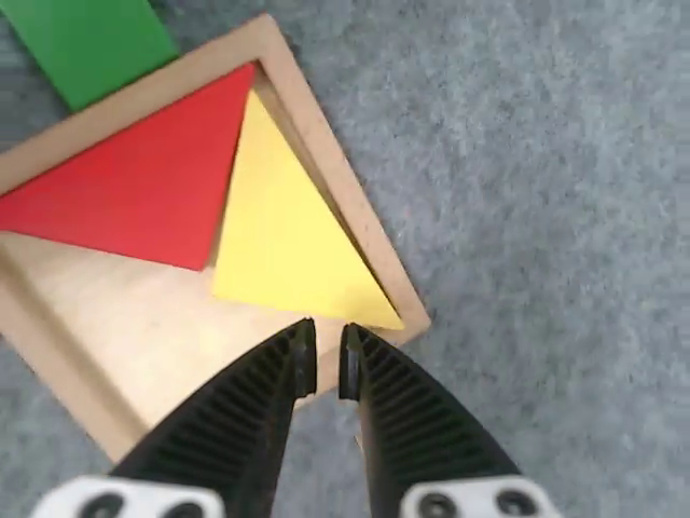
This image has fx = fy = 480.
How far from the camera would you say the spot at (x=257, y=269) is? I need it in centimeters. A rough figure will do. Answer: 17
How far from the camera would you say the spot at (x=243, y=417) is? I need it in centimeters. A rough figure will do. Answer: 9
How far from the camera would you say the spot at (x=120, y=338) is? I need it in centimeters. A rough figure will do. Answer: 17
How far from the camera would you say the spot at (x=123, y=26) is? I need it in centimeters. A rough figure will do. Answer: 14
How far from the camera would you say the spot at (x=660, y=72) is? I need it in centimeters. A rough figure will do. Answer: 20
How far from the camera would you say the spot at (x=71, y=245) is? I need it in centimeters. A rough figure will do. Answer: 15
